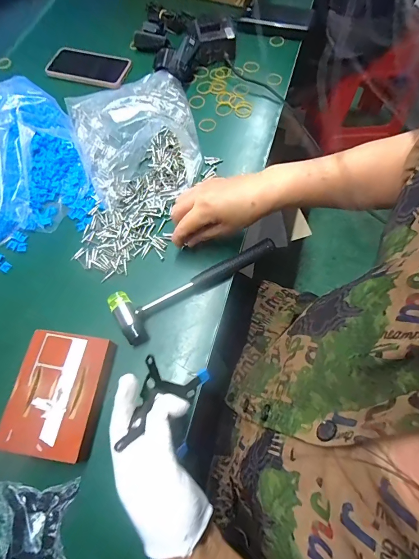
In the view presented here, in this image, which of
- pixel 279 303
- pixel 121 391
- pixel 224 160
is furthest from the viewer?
pixel 279 303

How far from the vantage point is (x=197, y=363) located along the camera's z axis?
407 millimetres

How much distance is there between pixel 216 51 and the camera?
611 millimetres

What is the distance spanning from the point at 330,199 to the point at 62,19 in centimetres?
97.2

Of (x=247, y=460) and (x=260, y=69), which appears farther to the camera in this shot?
(x=260, y=69)

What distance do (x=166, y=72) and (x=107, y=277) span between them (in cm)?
42.4

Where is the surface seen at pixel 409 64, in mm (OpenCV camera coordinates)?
(651, -701, 1040)

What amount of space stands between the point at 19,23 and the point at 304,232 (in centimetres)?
95.9

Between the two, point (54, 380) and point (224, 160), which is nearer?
point (54, 380)

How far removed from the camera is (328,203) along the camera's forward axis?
0.418 meters

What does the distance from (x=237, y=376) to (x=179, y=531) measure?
28.8cm

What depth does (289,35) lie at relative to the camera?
64.3 centimetres

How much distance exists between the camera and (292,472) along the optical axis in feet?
0.857

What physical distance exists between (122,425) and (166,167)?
0.396m

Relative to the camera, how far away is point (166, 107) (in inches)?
22.11

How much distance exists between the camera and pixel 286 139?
3.724ft

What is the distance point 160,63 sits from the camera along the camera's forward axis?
615mm

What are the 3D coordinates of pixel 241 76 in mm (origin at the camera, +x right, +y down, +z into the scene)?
(61, -387, 608)

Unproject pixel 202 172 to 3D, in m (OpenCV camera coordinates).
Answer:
(-0.012, -0.177, 0.529)

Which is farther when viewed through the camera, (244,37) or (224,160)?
(244,37)

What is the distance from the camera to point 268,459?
0.290 m

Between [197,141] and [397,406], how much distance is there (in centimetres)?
48.9

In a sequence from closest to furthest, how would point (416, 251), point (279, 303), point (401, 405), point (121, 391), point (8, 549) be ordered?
point (401, 405) < point (416, 251) < point (121, 391) < point (8, 549) < point (279, 303)
